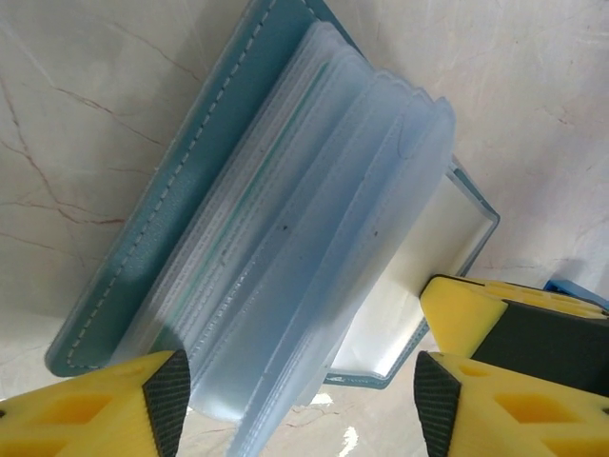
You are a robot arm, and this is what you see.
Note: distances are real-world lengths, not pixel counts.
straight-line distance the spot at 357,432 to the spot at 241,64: 21 cm
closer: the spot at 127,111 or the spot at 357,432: The spot at 127,111
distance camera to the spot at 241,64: 9 cm
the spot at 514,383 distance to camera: 7 cm
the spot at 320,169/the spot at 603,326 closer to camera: The spot at 320,169
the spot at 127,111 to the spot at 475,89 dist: 12 cm
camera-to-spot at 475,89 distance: 14 cm
